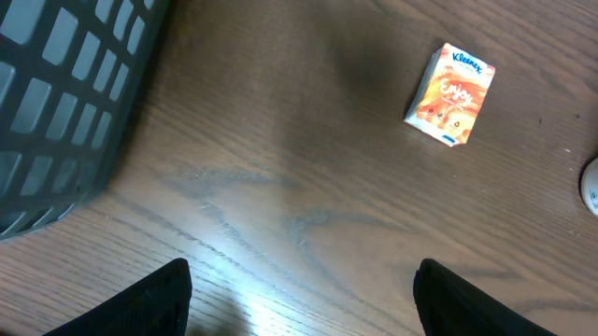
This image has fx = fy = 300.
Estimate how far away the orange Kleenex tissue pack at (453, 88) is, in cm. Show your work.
True size ≈ 7.5 cm
Opposite edges: (433, 136), (468, 54)
Apparent size = √((468 - 433)² + (136 - 54)²) = 89 px
Distance = focal length · true size / apparent size = 300 · 7.5 / 89 = 25.3 cm
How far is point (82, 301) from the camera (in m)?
0.247
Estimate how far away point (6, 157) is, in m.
0.135
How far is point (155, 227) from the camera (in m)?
0.255
